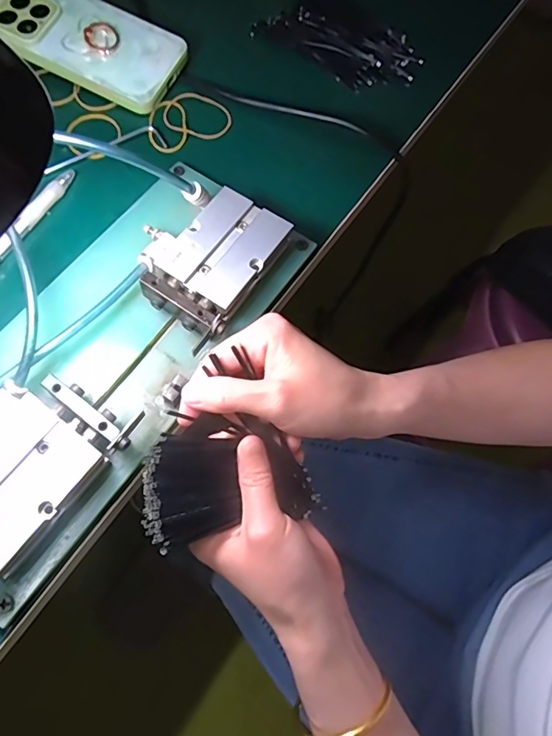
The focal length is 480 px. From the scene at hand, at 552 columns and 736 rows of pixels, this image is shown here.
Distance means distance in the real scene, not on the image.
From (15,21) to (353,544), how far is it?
21.87 inches

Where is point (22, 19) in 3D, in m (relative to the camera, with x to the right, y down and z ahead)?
(-0.201, -0.277, 0.350)

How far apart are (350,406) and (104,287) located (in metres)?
0.165

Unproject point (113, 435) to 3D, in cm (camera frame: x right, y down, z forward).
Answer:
(-8.6, 3.5, 24.6)

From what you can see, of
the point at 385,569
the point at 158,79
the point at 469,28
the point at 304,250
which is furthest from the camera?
the point at 469,28

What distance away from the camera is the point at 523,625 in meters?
0.399

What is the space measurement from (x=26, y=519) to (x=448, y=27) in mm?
786

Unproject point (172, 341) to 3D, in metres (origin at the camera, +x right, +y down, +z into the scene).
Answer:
(-0.064, -0.017, 0.288)

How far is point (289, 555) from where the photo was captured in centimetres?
25.9

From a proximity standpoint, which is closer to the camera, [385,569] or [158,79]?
[158,79]

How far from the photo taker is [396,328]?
3.051 ft

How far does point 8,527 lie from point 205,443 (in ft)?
0.341

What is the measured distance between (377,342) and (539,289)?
1.007ft

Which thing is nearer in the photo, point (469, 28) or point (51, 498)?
point (51, 498)

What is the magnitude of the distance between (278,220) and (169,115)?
5.94 inches

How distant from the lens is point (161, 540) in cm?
24.8

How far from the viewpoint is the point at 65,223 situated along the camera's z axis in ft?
1.050

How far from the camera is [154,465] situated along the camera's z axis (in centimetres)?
25.2

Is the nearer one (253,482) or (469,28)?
(253,482)

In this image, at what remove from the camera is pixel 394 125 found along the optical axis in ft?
1.264

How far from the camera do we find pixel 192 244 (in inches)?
11.51

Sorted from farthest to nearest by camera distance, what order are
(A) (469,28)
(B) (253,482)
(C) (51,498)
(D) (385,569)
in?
(A) (469,28) → (D) (385,569) → (B) (253,482) → (C) (51,498)

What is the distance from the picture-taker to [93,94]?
36.1cm
